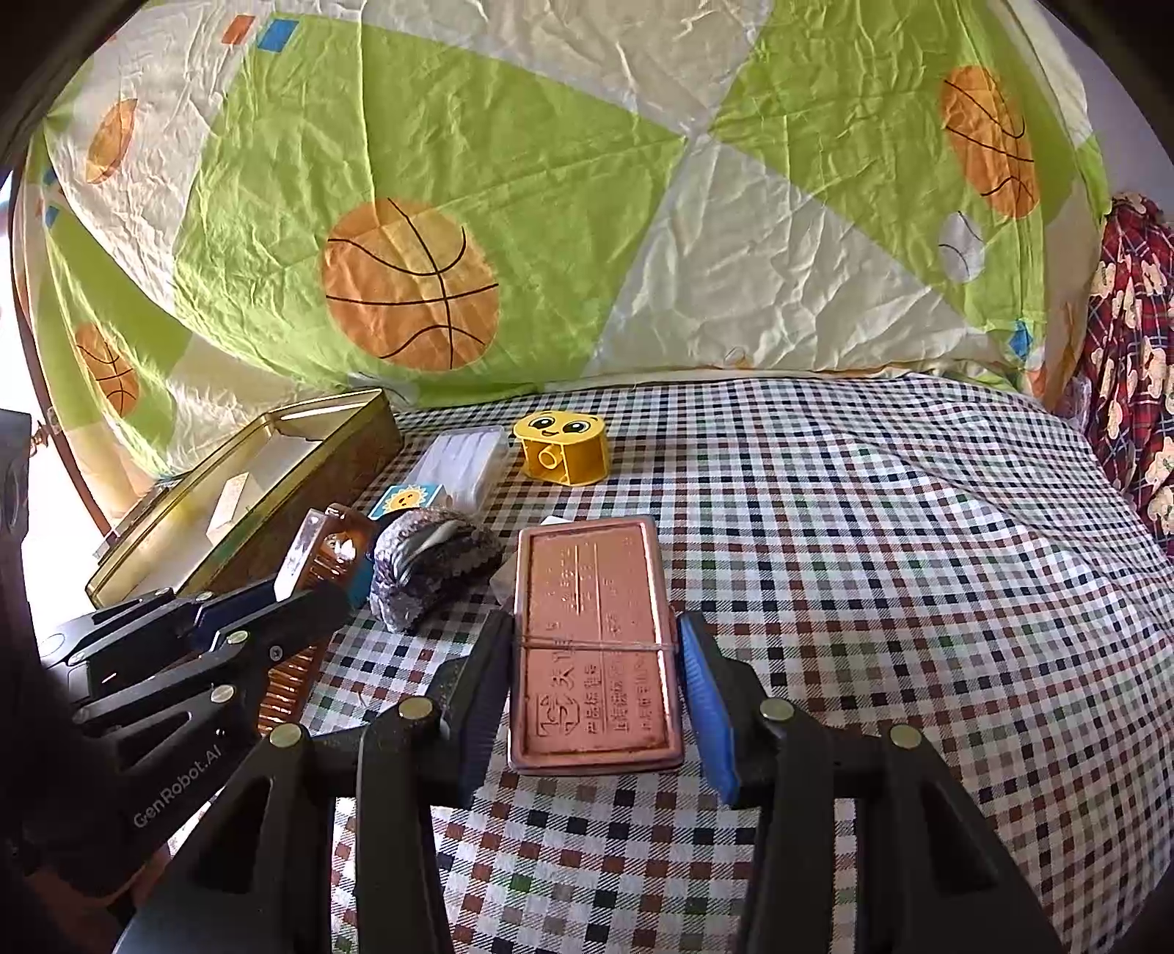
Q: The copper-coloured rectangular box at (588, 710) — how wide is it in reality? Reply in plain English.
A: From the image, the width of the copper-coloured rectangular box at (588, 710) is estimated at 4.0 cm.
